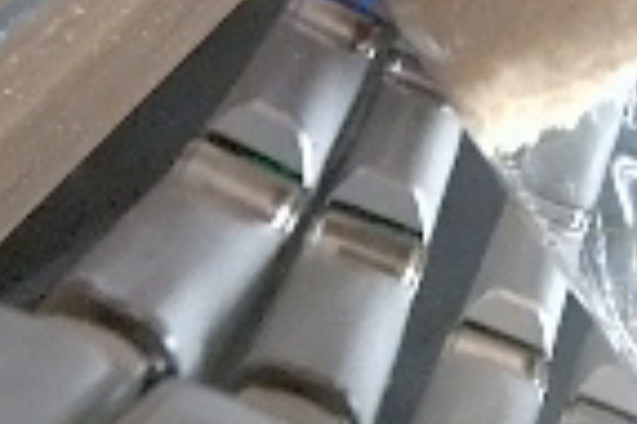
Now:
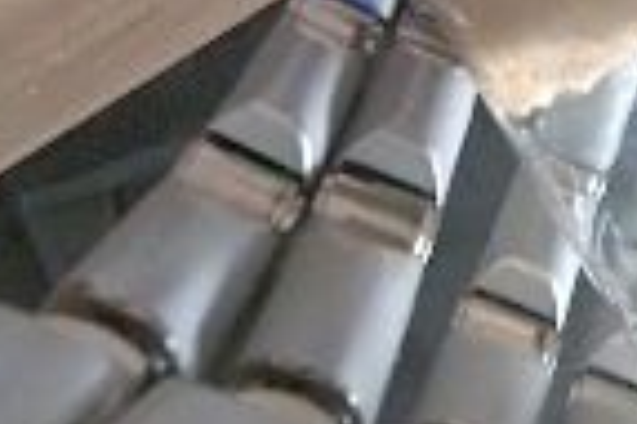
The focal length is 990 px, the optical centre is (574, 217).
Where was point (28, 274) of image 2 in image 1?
out of view
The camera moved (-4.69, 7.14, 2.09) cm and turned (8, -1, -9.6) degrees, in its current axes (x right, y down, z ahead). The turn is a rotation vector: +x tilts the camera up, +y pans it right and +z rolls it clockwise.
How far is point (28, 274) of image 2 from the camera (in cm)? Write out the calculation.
In image 1: out of view, so can't triangulate
Estimated depth ≈ 44.2 cm
